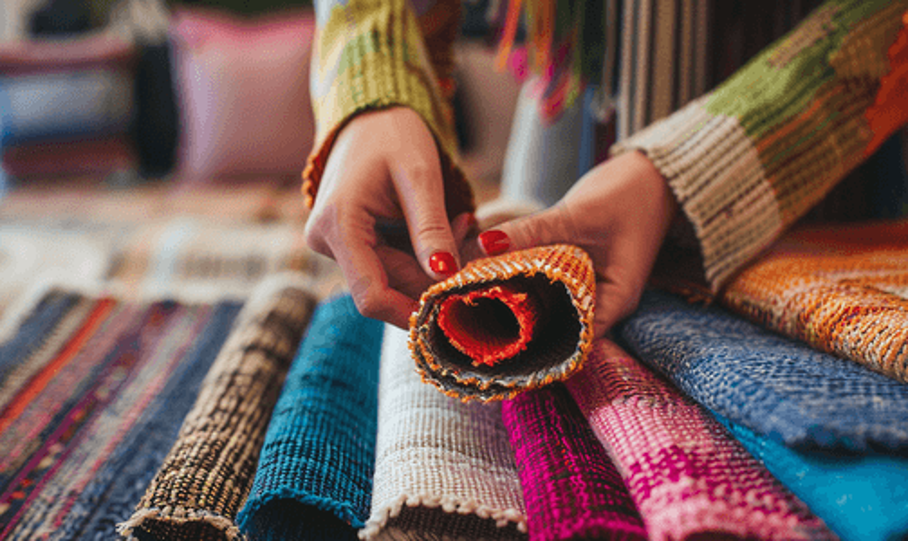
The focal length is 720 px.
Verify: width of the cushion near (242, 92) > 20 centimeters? yes
